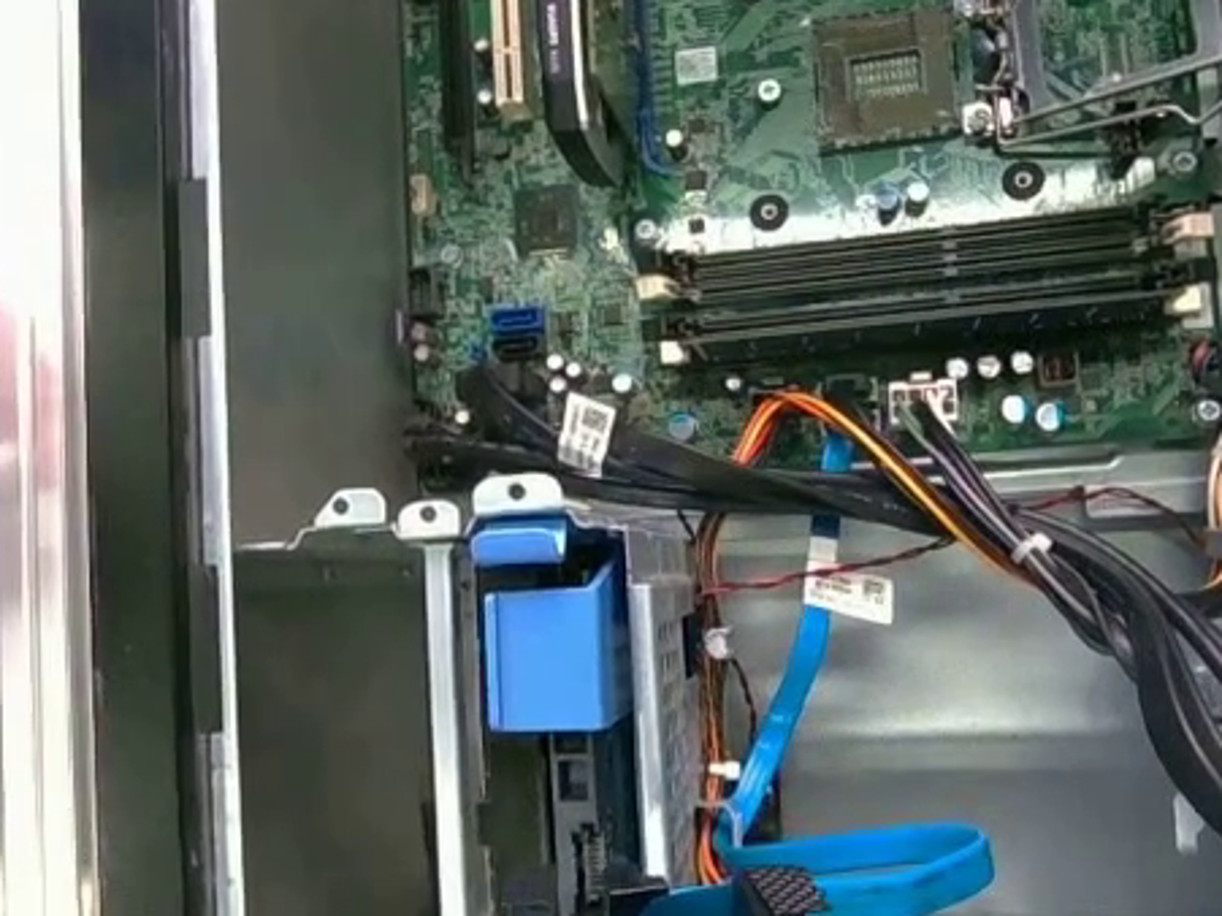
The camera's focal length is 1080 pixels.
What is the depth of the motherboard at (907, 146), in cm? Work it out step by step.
Physical size: about 24.8 cm
Edges: (410, 146), (1212, 146)
Apparent size = 1212 - 410 = 802 px
Depth = focal length * physical size / apparent size = 1080 * 24.8 / 802 = 33.4 cm
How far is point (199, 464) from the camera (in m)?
0.208
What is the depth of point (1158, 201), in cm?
29.9
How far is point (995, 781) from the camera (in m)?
0.328
